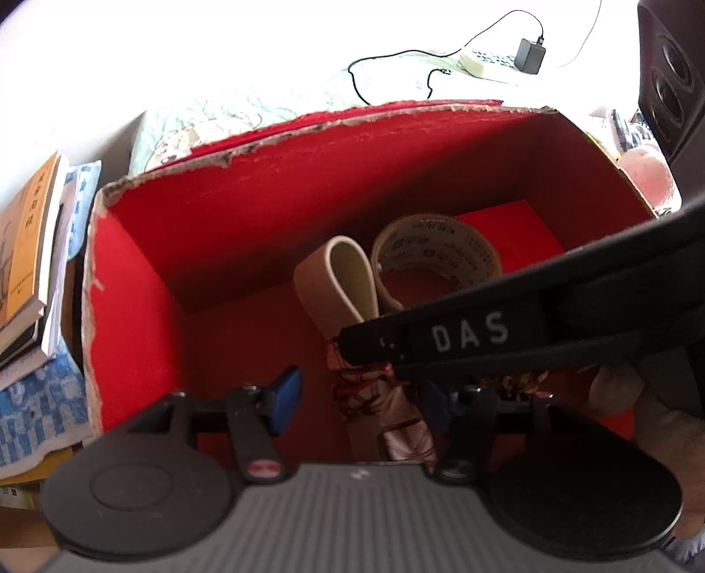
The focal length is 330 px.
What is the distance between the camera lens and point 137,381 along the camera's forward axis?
10.7 centimetres

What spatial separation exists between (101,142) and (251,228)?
1.571 ft

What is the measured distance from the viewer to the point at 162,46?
1.028 ft

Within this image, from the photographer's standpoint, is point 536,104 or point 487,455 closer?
point 487,455

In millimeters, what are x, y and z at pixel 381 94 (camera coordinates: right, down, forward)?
(26, -286, 411)

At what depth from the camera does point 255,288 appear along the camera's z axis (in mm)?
236

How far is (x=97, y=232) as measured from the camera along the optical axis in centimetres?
10.3

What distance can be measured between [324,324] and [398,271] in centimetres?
12.2

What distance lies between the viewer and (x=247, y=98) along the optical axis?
0.390 m

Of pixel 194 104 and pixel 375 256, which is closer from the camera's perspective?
pixel 375 256

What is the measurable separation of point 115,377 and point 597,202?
29.0cm

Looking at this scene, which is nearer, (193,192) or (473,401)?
(473,401)

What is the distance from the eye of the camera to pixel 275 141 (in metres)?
0.139

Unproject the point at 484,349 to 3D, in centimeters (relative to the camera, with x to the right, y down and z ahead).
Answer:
(2.5, 1.2, 6.3)

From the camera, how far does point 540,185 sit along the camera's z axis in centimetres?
23.3

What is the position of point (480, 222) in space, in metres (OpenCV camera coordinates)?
(0.089, -0.053, 0.234)

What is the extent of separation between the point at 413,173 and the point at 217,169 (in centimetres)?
12.0

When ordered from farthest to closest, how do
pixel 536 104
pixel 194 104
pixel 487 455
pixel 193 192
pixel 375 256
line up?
pixel 536 104 → pixel 194 104 → pixel 375 256 → pixel 193 192 → pixel 487 455

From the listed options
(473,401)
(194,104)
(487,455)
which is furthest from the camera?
(194,104)

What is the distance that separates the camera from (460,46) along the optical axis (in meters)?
0.522

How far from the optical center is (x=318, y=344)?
22.2 centimetres

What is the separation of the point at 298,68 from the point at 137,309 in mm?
493

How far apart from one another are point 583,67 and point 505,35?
39.4cm
